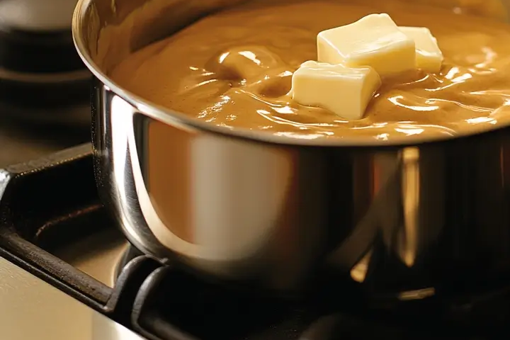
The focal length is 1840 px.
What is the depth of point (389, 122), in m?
0.518
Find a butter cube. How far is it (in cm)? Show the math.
Pixel: (368, 45)
Edges: (318, 41), (415, 49)
Span in the image = √((415 − 318)² + (49 − 41)²) = 97 px
Physical span ≈ 2.9 cm
Distance from the camera = focal length × physical span / span in the image = 1840 × 2.9 / 97 = 55.0 cm
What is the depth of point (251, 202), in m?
0.463
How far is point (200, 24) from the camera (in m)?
0.589
